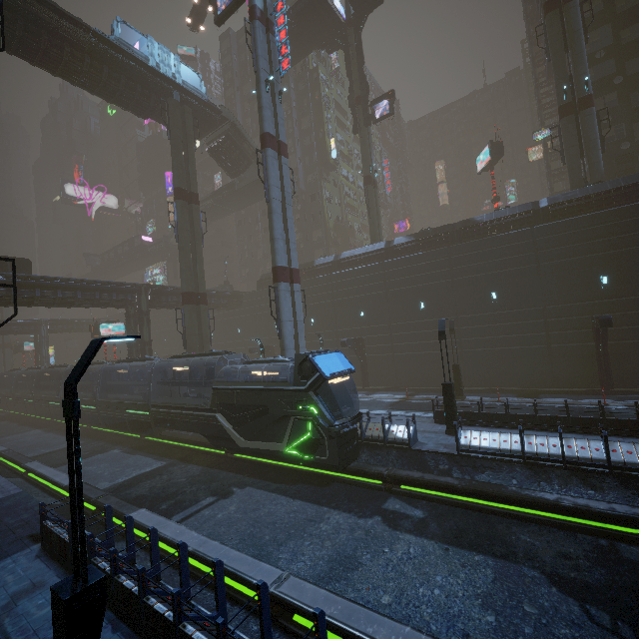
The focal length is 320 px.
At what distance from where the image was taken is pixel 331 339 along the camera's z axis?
3388cm

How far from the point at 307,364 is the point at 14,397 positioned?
149 feet

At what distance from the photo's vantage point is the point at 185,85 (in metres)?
30.9

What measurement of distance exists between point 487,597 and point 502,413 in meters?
9.88

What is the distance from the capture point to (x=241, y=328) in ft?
139

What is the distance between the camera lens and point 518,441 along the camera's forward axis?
12.4 m

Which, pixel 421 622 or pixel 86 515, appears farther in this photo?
pixel 86 515

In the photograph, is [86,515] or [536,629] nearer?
[536,629]

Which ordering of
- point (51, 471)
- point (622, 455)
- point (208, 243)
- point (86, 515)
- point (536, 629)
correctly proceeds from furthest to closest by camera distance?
point (208, 243) > point (51, 471) > point (86, 515) > point (622, 455) > point (536, 629)

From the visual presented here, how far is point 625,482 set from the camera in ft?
33.5

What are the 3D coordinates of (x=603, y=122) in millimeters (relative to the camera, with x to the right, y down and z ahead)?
(25533, -17725, 28719)

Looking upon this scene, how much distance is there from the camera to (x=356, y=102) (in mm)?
35125

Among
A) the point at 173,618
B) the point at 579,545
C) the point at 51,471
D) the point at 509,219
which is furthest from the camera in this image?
the point at 509,219

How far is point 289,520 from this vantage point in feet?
37.7

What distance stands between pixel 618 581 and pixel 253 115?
6449cm

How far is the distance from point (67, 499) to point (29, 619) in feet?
31.6

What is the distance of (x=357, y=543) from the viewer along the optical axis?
9.85 m

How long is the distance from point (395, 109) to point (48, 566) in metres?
90.4

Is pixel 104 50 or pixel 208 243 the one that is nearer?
pixel 104 50

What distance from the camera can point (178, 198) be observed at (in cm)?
2711

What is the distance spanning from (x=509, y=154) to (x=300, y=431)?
88093mm

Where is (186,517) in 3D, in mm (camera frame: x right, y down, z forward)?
(-5166, 7681, 12383)

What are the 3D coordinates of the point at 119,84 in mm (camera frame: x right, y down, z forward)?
(-16917, -19870, 27000)
